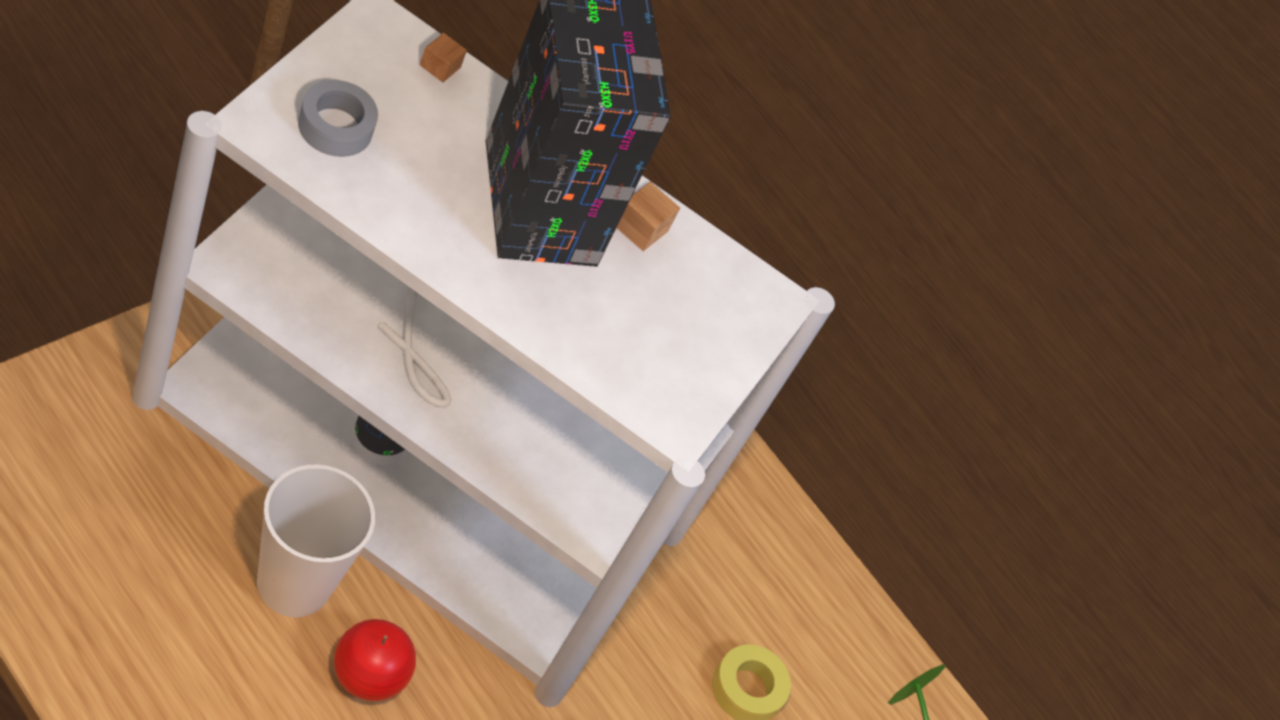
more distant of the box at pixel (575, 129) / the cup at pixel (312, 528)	The cup.
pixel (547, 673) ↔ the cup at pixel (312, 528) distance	0.21 m.
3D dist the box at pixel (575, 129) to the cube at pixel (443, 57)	0.20 m.
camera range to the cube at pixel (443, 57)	1.41 m.
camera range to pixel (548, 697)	1.55 m.
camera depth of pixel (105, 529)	1.53 m.
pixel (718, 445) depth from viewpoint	1.52 m.
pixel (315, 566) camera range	1.45 m.
